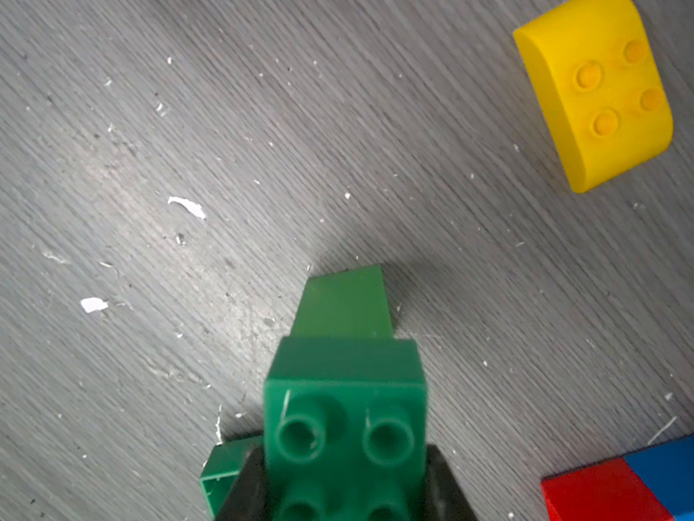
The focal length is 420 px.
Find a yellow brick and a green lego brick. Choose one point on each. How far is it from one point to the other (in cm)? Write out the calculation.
Yellow brick: at (585, 46), depth ≈ 13.8 cm
Green lego brick: at (343, 435), depth ≈ 8.0 cm
Difference across the image ≈ 12.1 cm
Depth difference = 13.8 − 8.0 = 5.8 cm
Distance = √(difference across the image² + depth difference²) = √(12.1² + 5.8²) = 13.4 cm
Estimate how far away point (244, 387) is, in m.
0.19
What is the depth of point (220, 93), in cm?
16.2
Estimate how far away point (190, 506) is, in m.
0.20
